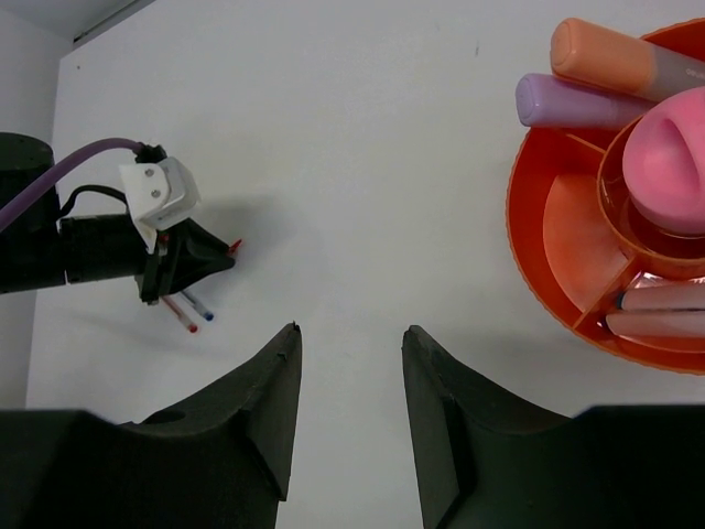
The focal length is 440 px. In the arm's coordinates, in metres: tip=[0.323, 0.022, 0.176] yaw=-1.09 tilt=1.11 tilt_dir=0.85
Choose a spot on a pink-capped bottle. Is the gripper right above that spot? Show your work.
Pink-capped bottle: at (666, 160)
Going straight down, the gripper lands at: (514, 330)
Gap right in the picture ~ 0.093 m
Gap up in the picture ~ 0.052 m
Picture right, in the arm's axes = (cos(yaw), sin(yaw)) = (cos(-1.09), sin(-1.09)) = (0.462, -0.887)
Picture up, in the arm's axes = (-sin(yaw), cos(yaw)) = (0.887, 0.462)
Move = gap right * picture right + gap up * picture up = 0.093 * (0.462, -0.887) + 0.052 * (0.887, 0.462) = (0.089, -0.058) m
New position = tip + move = (0.323, 0.022) + (0.089, -0.058) = (0.412, -0.036) m
Length of the move = sqrt(0.089**2 + (-0.058)**2) = 0.106 m
Lined up (within 0.02 m)? 0.106 >= 0.02, so no
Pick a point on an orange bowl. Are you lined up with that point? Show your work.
Orange bowl: at (529, 254)
Going straight down, the gripper lands at: (514, 330)
Gap right in the picture ~ 0.029 m
Gap up in the picture ~ 0.042 m
Picture right, in the arm's axes = (cos(yaw), sin(yaw)) = (cos(-1.09), sin(-1.09)) = (0.462, -0.887)
Picture up, in the arm's axes = (-sin(yaw), cos(yaw)) = (0.887, 0.462)
Move = gap right * picture right + gap up * picture up = 0.029 * (0.462, -0.887) + 0.042 * (0.887, 0.462) = (0.051, -0.006) m
New position = tip + move = (0.323, 0.022) + (0.051, -0.006) = (0.374, 0.016) m
Length of the move = sqrt(0.051**2 + (-0.006)**2) = 0.051 m
Lined up (within 0.02 m)? 0.051 >= 0.02, so no
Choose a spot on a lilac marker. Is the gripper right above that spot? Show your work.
Lilac marker: at (573, 105)
Going straight down, the gripper lands at: (514, 330)
Gap right in the picture ~ 0.063 m
Gap up in the picture ~ 0.098 m
Picture right, in the arm's axes = (cos(yaw), sin(yaw)) = (cos(-1.09), sin(-1.09)) = (0.462, -0.887)
Picture up, in the arm's axes = (-sin(yaw), cos(yaw)) = (0.887, 0.462)
Move = gap right * picture right + gap up * picture up = 0.063 * (0.462, -0.887) + 0.098 * (0.887, 0.462) = (0.116, -0.011) m
New position = tip + move = (0.323, 0.022) + (0.116, -0.011) = (0.439, 0.011) m
Length of the move = sqrt(0.116**2 + (-0.011)**2) = 0.117 m
Lined up (within 0.02 m)? 0.117 >= 0.02, so no
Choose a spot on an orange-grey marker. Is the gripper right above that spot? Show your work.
Orange-grey marker: at (628, 61)
Going straight down, the gripper lands at: (514, 330)
Gap right in the picture ~ 0.085 m
Gap up in the picture ~ 0.111 m
Picture right, in the arm's axes = (cos(yaw), sin(yaw)) = (cos(-1.09), sin(-1.09)) = (0.462, -0.887)
Picture up, in the arm's axes = (-sin(yaw), cos(yaw)) = (0.887, 0.462)
Move = gap right * picture right + gap up * picture up = 0.085 * (0.462, -0.887) + 0.111 * (0.887, 0.462) = (0.138, -0.024) m
New position = tip + move = (0.323, 0.022) + (0.138, -0.024) = (0.461, -0.002) m
Length of the move = sqrt(0.138**2 + (-0.024)**2) = 0.140 m
Lined up (within 0.02 m)? 0.140 >= 0.02, so no
